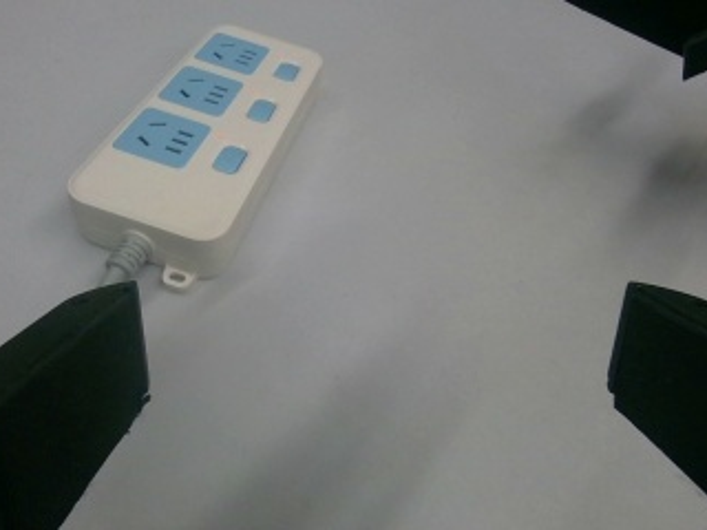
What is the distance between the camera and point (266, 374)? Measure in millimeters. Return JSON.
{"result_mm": 195}

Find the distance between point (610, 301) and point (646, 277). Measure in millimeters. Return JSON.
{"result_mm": 37}

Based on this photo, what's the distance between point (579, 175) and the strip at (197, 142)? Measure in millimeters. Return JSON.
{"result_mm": 248}

